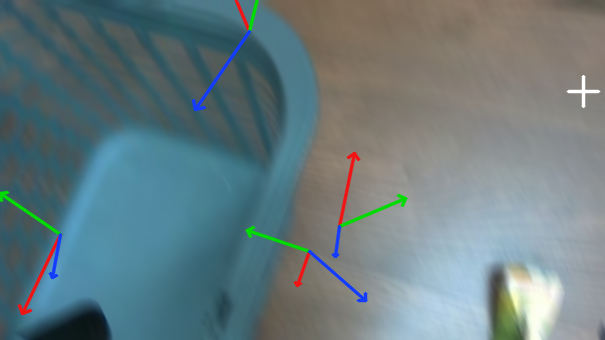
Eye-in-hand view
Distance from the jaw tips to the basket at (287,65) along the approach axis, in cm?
17.7 cm
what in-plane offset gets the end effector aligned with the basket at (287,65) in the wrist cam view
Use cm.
3.1 cm left and 1.1 cm up
